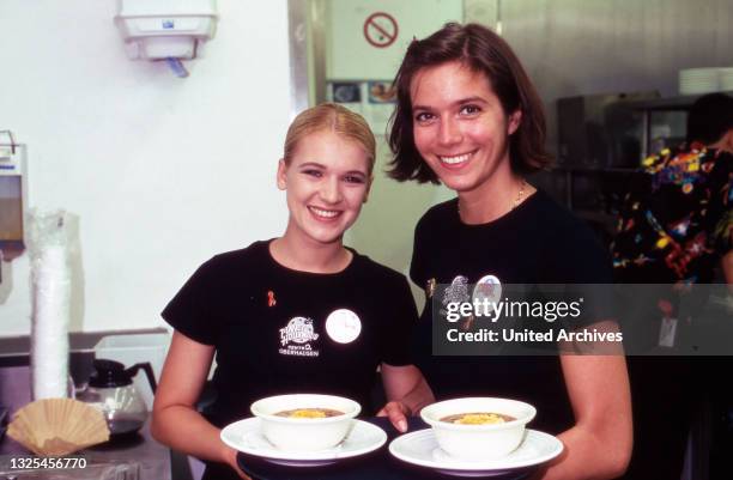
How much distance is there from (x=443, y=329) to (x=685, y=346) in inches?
69.8

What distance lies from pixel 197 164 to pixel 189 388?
82cm

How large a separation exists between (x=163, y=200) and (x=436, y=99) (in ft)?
3.27

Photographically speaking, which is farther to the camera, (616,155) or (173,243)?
(616,155)

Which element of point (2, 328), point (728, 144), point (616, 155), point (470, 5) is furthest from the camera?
point (616, 155)

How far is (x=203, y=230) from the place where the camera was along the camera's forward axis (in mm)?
2113

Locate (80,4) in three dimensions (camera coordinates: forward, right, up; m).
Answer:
(2.02, -0.66, 0.55)

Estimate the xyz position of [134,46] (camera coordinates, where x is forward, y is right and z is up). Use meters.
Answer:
(2.02, -0.54, 0.45)

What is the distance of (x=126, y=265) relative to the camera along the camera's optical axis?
2105 mm

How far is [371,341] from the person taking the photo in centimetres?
145

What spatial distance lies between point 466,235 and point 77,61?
3.72 ft

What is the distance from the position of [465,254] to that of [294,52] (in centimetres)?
91

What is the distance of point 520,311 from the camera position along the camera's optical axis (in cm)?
127

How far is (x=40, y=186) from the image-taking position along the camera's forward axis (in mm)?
2055

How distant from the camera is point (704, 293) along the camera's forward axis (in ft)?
9.84

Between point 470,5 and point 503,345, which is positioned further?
point 470,5

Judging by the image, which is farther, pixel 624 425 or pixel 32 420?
pixel 32 420

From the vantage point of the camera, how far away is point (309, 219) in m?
1.40

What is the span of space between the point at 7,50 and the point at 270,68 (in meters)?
0.60

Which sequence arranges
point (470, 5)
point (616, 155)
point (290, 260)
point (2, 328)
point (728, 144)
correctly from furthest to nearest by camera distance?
1. point (616, 155)
2. point (470, 5)
3. point (728, 144)
4. point (2, 328)
5. point (290, 260)

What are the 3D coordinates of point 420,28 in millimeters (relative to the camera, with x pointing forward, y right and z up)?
(3379, 211, 820)

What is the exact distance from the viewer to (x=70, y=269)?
6.17 ft

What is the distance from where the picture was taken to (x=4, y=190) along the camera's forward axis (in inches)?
79.3
